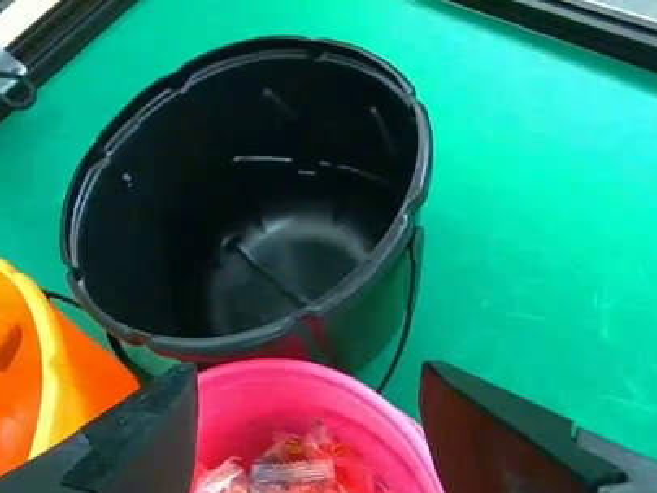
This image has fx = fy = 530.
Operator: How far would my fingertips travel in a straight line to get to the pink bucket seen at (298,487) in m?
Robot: 0.134 metres.
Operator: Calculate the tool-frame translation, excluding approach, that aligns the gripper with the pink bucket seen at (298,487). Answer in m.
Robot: Right by 0.003 metres and down by 0.102 metres.
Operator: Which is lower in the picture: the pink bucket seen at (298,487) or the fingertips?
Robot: The pink bucket seen at (298,487).
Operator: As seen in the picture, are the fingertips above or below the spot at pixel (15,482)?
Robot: Above.
